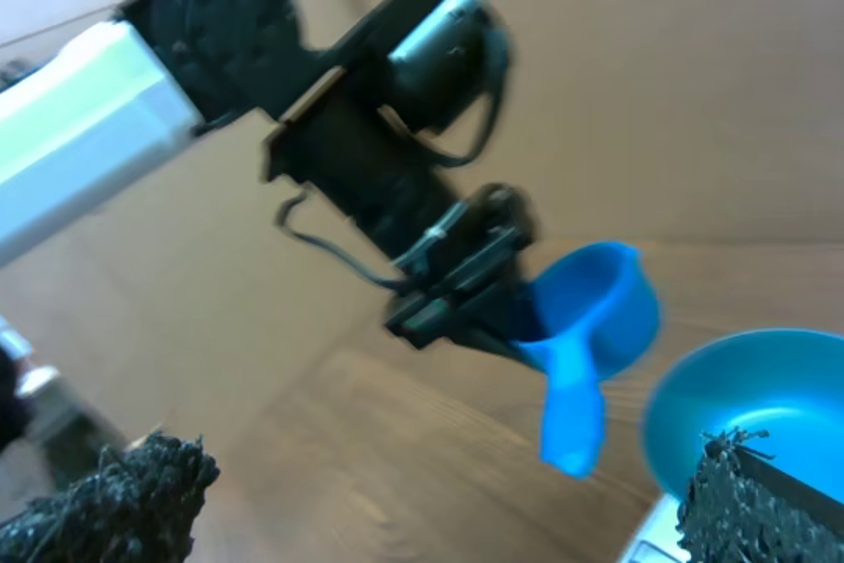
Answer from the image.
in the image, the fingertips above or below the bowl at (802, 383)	below
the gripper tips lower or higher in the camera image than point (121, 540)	higher
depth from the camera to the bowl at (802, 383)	15.0 inches
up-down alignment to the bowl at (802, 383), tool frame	down 6.2 inches
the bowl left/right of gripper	right
